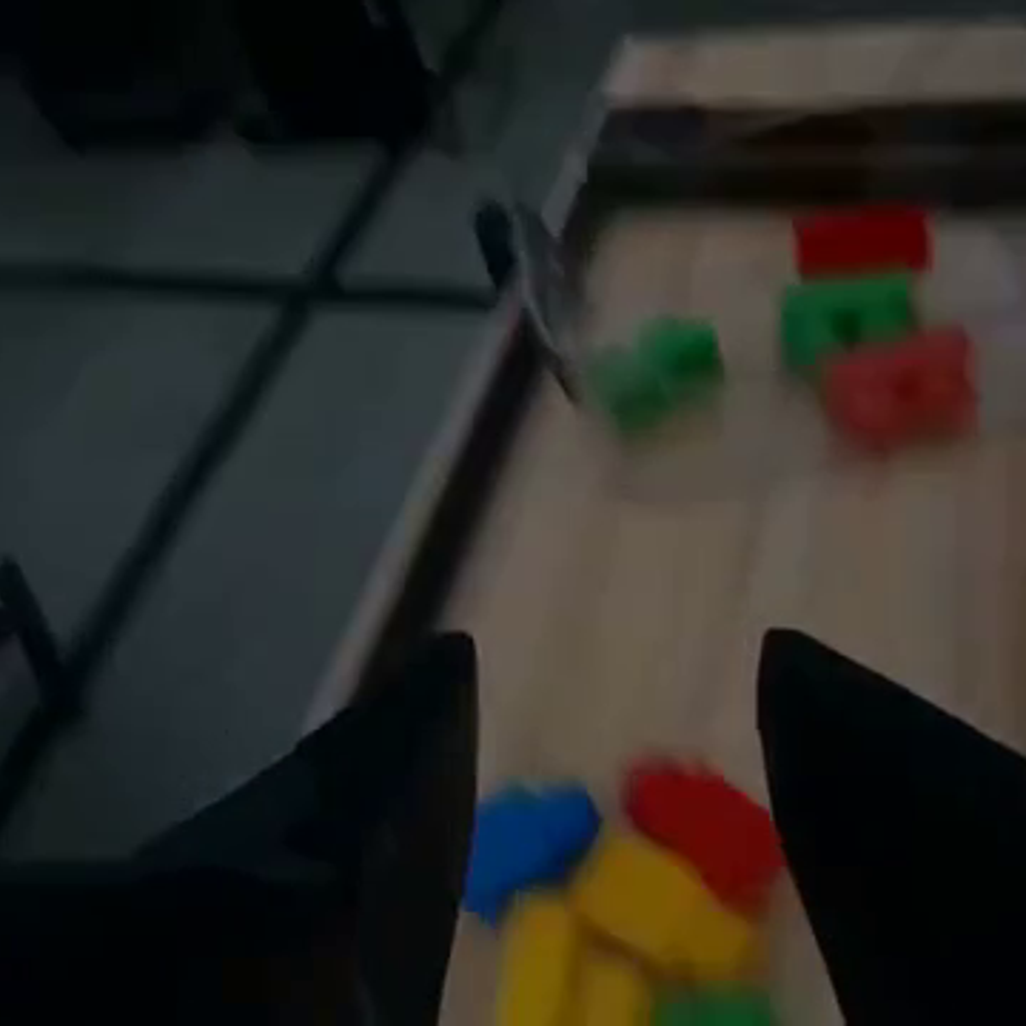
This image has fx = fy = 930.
Width-wise, the red two-stud block @ [899, 397] comes in at 0.045 meters.
Based on the photo, the length of the red two-stud block @ [899, 397] is estimated at 0.064 meters.
